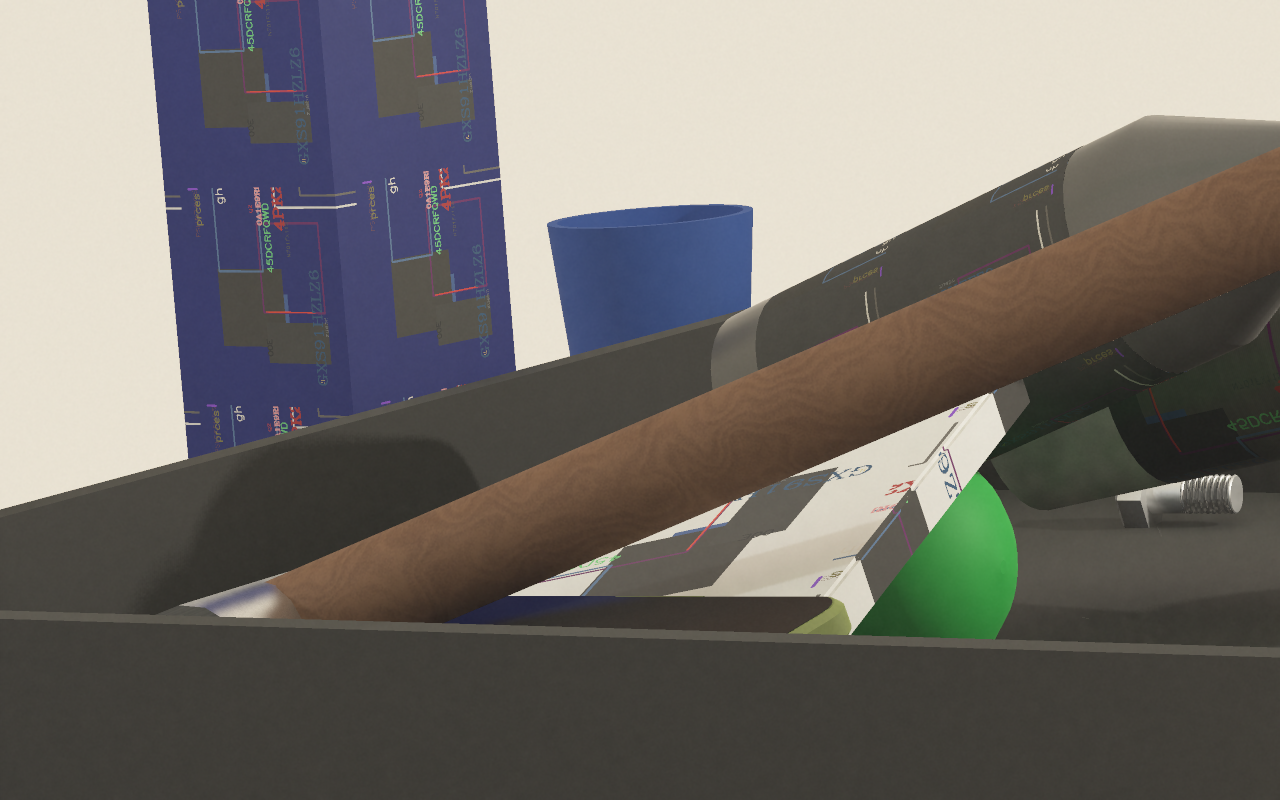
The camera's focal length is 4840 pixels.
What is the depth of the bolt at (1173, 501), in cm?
146.0
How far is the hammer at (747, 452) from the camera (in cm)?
106.6
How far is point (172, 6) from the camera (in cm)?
134.7
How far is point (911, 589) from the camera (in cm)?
119.2
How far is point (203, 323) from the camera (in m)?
1.358
